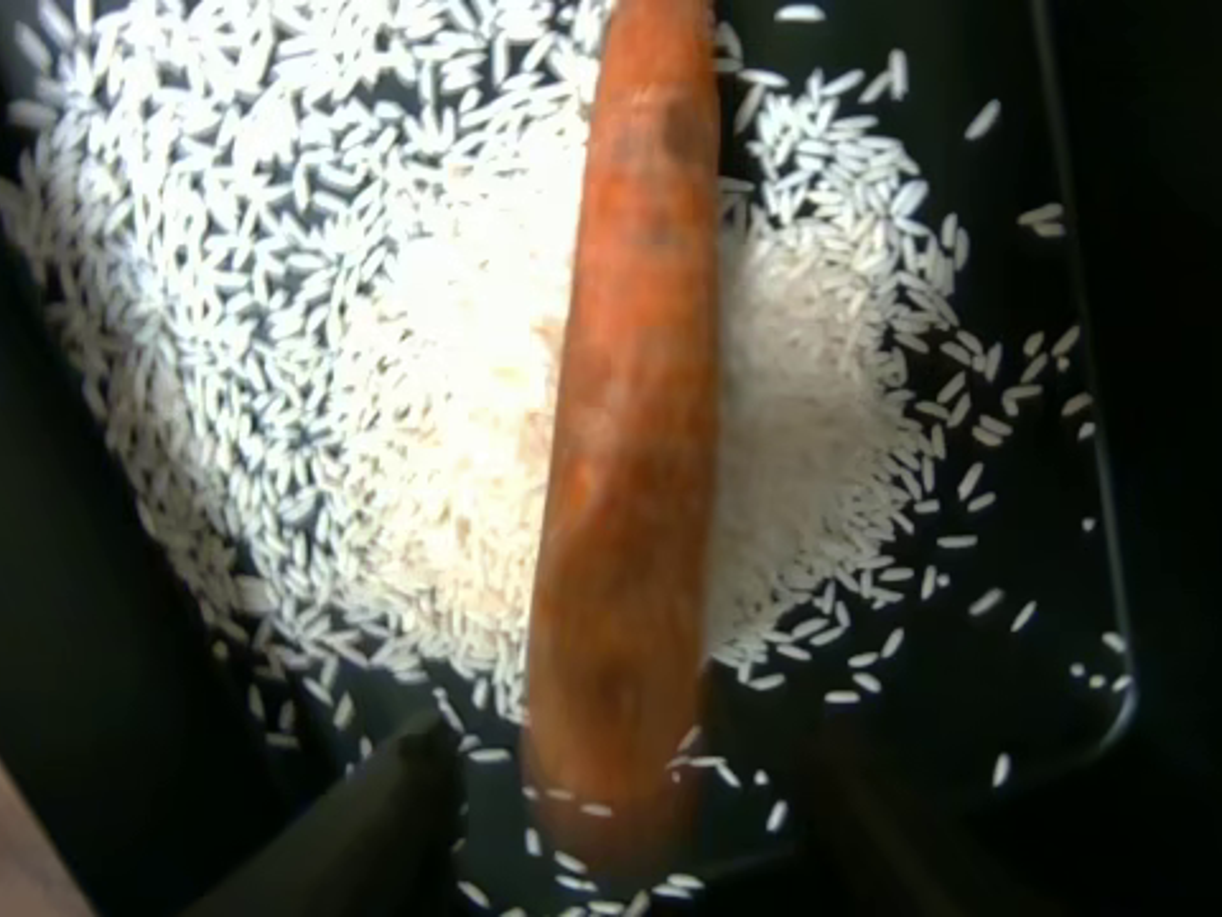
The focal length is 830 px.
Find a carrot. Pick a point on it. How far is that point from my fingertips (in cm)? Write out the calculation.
Where the fingertips would meet: pixel (608, 753), depth ≈ 9.5 cm
Carrot: pixel (619, 597), depth ≈ 12.7 cm
Forward = object depth − fingertip depth = 12.7 − 9.5 = 3.2 cm
Right of the fingertips ≈ 0.1 cm
Down from the fingertips ≈ -1.3 cm
Straight-line distance = √(forward² + right² + down²) = √(3.2² + 0.1² + (-1.3)²) = 3.5 cm
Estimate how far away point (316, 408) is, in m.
0.14
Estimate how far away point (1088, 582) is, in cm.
16.0
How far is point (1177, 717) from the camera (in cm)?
15.8
